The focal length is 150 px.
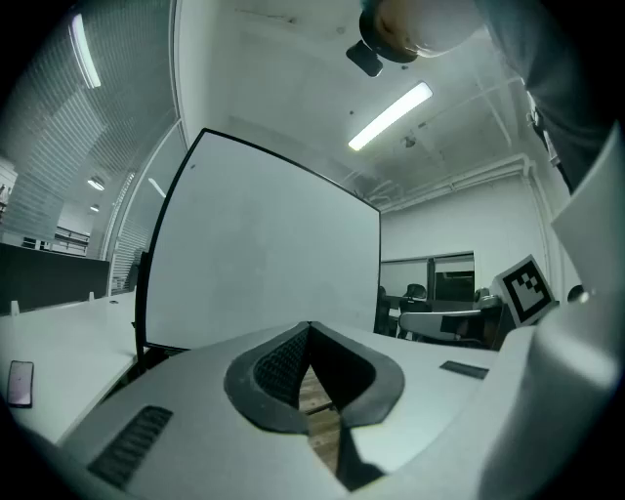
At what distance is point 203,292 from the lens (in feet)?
1.270

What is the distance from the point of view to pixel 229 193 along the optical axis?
460mm

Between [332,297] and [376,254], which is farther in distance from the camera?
[376,254]

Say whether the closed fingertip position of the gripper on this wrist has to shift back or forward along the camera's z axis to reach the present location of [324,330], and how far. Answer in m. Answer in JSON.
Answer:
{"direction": "back", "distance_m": 0.019}

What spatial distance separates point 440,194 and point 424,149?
82.6 cm

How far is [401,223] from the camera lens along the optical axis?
8.812ft

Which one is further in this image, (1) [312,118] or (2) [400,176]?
(2) [400,176]

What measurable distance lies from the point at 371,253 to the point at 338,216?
0.306 metres

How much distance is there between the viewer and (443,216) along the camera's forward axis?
2025 millimetres

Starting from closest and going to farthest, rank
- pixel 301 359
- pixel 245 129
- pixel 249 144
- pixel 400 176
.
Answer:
pixel 301 359, pixel 249 144, pixel 245 129, pixel 400 176

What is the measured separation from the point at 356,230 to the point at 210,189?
2.274 ft

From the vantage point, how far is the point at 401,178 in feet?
7.153

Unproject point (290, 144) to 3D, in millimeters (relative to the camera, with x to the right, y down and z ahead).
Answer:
(-337, -1680, 2032)

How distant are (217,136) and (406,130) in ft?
7.255

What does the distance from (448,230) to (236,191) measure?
2944 mm

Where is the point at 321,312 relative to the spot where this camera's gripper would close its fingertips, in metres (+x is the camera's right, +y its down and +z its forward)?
(0.035, 0.213, 0.492)

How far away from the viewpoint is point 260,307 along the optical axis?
0.476 m

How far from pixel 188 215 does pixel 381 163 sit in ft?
8.544

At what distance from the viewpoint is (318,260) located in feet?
2.045

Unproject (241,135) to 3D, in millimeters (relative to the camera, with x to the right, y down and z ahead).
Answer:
(-1116, -1831, 1870)

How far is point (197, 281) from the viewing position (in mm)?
382

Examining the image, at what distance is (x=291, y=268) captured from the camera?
55.4 centimetres

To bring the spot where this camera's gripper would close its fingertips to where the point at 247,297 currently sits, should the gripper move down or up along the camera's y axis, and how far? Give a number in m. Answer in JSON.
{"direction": "down", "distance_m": 0.106}

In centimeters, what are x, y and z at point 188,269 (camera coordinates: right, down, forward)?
(-37.4, 5.9, 37.2)

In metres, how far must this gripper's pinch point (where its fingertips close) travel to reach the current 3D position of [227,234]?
0.453

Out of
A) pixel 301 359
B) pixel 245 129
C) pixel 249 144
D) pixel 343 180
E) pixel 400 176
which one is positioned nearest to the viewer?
pixel 301 359
